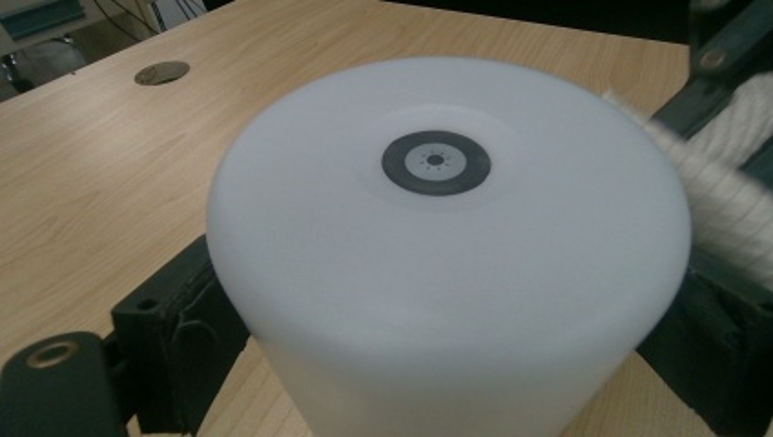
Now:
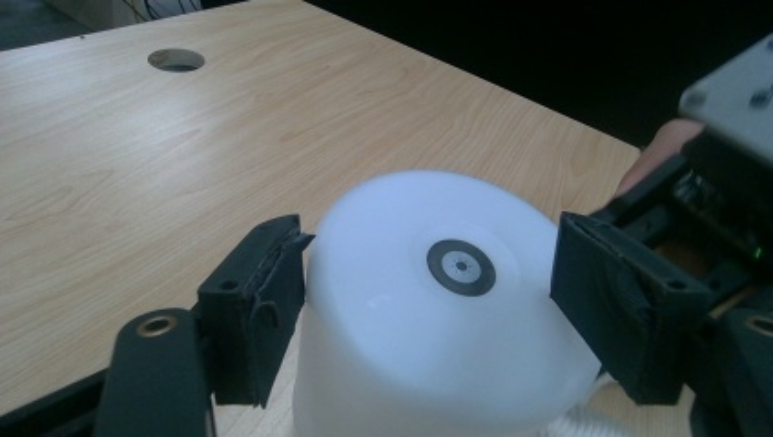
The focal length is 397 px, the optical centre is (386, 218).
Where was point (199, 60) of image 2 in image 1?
[184, 68]
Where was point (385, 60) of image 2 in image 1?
[379, 23]
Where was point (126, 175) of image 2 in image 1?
[111, 194]
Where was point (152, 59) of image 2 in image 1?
[140, 78]
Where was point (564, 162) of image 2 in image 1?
[602, 82]
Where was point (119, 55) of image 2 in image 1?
[107, 81]
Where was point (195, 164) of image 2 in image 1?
[180, 169]
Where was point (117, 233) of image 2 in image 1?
[100, 254]
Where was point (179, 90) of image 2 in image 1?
[164, 100]
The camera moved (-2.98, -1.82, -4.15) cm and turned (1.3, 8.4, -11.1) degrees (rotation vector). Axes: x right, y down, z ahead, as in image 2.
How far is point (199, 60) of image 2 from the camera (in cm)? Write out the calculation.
Same point in image 1: (184, 68)
Lens distortion: small
Corrected for the turn = (184, 68) rotated by (-1.3, -8.4, 11.1) degrees = (143, 21)
Shift in x = 143 - 199 = -56 px
Pixels from centre = 143 - 386 = -243 px
Depth = (focal length · move right - pixels from centre · move ahead) / shift = (397 · (-2.98) - (-243) · (-4.15)) / (-56) = (-1183.06 - 1008.45) / (-56) = -2191.51 / (-56) = 39.1 cm
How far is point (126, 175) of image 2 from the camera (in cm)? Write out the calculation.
Same point in image 1: (111, 194)
Lens distortion: small
Corrected for the turn = (111, 194) rotated by (-1.3, -8.4, 11.1) degrees = (26, 136)
Shift in x = 26 - 126 = -100 px
Pixels from centre = 26 - 386 = -360 px
Depth = (focal length · move right - pixels from centre · move ahead) / shift = (397 · (-2.98) - (-360) · (-4.15)) / (-100) = (-1183.06 - 1494) / (-100) = -2677.06 / (-100) = 26.8 cm
